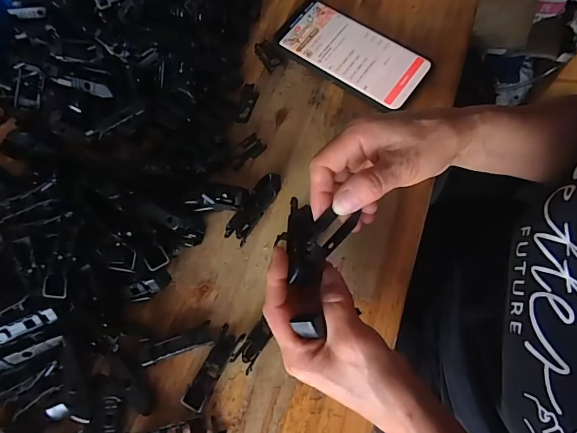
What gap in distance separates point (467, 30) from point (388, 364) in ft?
1.215

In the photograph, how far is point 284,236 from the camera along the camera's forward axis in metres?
0.356

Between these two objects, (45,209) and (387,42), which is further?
(387,42)

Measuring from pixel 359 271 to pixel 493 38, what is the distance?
523 millimetres

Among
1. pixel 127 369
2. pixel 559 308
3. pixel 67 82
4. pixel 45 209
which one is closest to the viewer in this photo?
pixel 559 308

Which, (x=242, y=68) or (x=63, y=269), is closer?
(x=63, y=269)

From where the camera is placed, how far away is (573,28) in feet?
2.791

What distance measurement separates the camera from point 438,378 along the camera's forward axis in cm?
40.9

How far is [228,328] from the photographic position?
34.3 centimetres

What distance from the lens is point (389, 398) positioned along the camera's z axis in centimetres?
24.1

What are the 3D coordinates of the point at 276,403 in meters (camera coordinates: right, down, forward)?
(-0.010, 0.152, 0.322)

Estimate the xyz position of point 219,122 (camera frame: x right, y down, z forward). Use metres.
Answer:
(-0.071, -0.097, 0.407)

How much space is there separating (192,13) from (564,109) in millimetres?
358

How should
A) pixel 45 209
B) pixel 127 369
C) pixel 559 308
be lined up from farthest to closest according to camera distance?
pixel 45 209, pixel 127 369, pixel 559 308

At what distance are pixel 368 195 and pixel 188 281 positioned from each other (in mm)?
196

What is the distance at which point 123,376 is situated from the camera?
1.064 ft

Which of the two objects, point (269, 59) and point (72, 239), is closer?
point (72, 239)

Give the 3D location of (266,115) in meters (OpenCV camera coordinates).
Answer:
(-0.023, -0.107, 0.417)

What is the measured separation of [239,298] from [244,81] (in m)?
0.228

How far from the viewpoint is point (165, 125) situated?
0.396 meters

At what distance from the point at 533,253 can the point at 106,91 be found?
0.398m

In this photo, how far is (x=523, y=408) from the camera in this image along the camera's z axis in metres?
0.221

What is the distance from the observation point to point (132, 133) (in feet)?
1.312
